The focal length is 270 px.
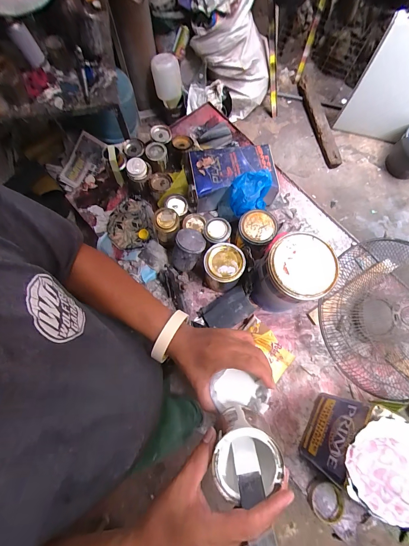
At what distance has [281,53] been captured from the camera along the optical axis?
2.01 metres

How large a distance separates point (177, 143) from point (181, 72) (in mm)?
977

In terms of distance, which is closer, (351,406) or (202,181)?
(351,406)

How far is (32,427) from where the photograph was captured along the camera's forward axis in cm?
26.0

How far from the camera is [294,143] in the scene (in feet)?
6.17

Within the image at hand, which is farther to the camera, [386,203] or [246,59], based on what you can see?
[386,203]

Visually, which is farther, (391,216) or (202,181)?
(391,216)

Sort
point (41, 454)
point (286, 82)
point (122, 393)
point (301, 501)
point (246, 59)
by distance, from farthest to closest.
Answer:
point (286, 82) > point (246, 59) > point (301, 501) > point (122, 393) > point (41, 454)

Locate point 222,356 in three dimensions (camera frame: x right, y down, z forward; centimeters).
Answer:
(2.5, 11.2, 36.6)

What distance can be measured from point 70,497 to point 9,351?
190mm

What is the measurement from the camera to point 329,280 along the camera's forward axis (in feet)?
1.99

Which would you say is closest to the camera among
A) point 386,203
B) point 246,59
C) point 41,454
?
point 41,454

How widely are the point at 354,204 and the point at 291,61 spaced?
121.9cm

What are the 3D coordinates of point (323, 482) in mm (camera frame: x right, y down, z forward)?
(295, 517, 674)

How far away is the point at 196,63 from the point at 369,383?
1.70m

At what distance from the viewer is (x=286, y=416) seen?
0.72 metres

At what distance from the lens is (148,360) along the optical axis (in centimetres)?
46.5

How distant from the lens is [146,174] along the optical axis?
0.83m

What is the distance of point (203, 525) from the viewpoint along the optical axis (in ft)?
0.82

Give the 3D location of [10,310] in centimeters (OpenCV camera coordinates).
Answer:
(-18.0, 3.5, 25.2)

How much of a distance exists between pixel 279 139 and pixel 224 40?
69.4 centimetres

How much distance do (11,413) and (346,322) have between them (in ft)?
2.63

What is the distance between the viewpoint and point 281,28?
193.0 cm
